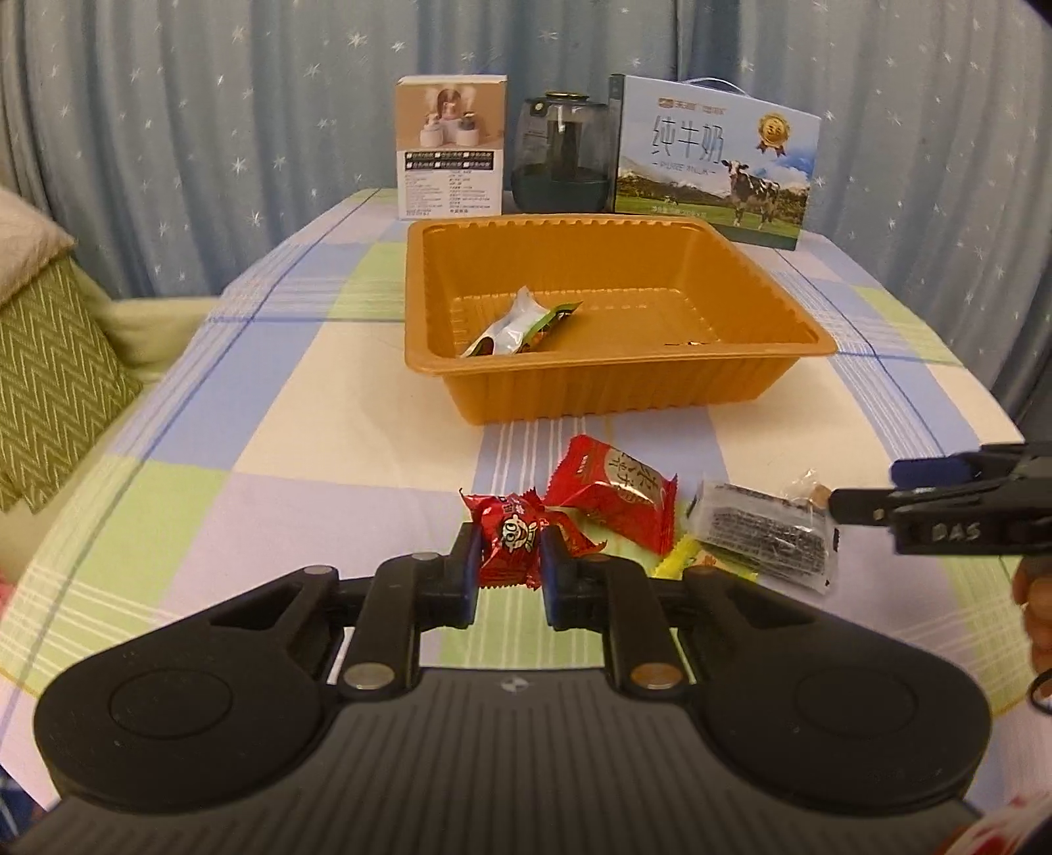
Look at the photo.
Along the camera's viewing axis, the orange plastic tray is 39.8 cm out.
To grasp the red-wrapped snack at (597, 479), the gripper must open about 3.5 cm.
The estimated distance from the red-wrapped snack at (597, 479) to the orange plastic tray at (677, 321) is 23.0 cm.
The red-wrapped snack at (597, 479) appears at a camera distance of 22.2 cm.
